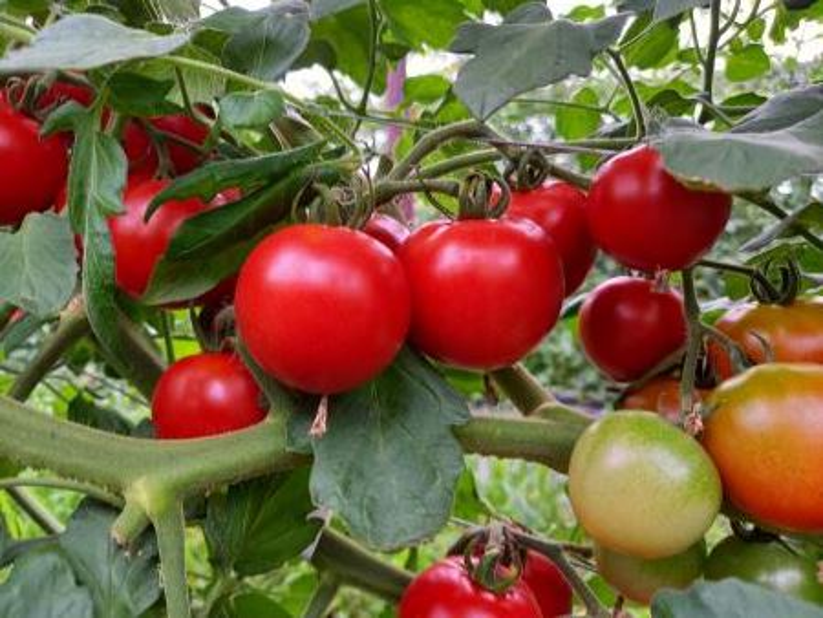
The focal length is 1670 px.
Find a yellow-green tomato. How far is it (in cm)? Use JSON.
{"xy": [642, 485], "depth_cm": 59.6}
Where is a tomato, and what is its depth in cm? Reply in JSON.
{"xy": [322, 308], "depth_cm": 58.7}
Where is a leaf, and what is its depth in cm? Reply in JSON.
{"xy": [392, 456], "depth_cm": 59.9}
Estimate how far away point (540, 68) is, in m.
0.574
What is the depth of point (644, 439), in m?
0.604
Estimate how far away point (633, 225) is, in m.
0.608
